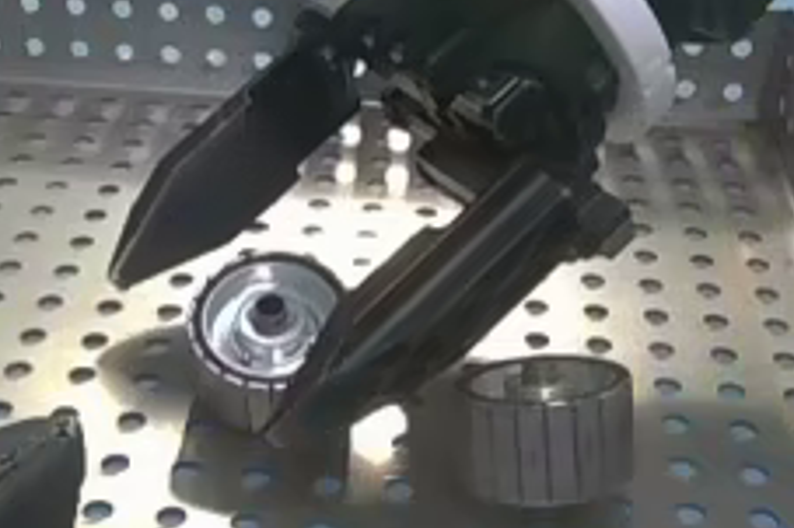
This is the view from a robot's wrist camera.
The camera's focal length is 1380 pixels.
What's the metal roller at <543, 421>'s width (cm)? Roughly is fine. Spell it out.
Three centimetres
